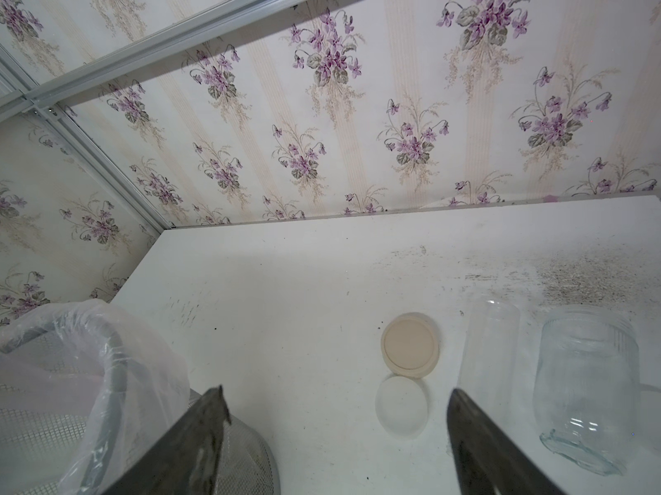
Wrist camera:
What depth does the camera see the white lid near (x=402, y=407) at? Round it.
36 cm.
How far are the tan lid near (x=410, y=345) and the spot at pixel (x=300, y=290) from each other? Round it.
23 cm.
How far does the white lid near (x=402, y=407) sit from the narrow empty jar near (x=488, y=356)? Round it.
13 cm.
Find the distance between the tan lid near (x=410, y=345) and the camera. Round it.
40 cm.
The narrow empty jar near (x=488, y=356) is less than 50 cm from camera, true?
Yes.
